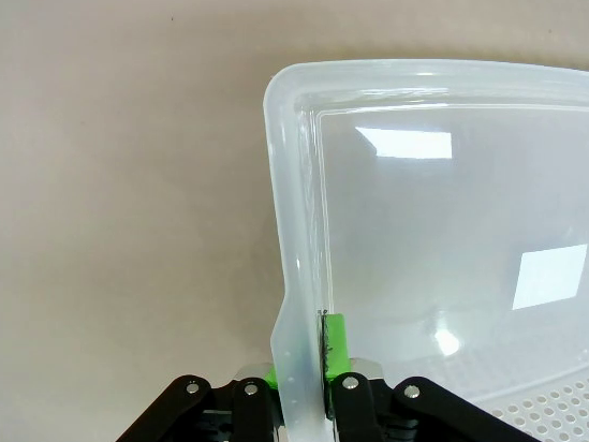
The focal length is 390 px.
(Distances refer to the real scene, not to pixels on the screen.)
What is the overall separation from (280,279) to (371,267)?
0.046 metres

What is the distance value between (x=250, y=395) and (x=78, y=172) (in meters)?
0.145

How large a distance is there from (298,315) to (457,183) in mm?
100

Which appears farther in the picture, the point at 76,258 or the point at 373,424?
the point at 76,258

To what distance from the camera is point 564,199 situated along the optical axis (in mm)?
168

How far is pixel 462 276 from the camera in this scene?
7.25 inches

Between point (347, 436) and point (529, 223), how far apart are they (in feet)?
0.491

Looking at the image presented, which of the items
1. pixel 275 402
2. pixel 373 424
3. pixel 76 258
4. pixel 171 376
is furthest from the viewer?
pixel 171 376

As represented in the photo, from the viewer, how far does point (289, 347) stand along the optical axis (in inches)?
4.40

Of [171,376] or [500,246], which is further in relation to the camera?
[171,376]

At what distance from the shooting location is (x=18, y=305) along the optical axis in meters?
0.212

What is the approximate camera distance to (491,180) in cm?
16.6

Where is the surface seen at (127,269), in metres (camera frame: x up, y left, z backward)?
(-0.026, 0.091, -0.197)

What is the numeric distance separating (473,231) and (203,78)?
0.145 meters

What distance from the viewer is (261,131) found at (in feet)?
0.555

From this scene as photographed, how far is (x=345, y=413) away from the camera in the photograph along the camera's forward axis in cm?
8.9

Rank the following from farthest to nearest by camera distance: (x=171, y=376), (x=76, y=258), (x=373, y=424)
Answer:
1. (x=171, y=376)
2. (x=76, y=258)
3. (x=373, y=424)

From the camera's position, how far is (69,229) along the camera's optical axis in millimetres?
190

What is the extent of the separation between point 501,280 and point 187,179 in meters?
0.168

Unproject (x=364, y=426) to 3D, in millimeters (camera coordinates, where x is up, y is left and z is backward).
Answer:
(-49, -16, -83)

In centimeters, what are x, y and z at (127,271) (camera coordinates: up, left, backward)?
(-2.8, 9.1, -19.7)

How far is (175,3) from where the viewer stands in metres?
0.149
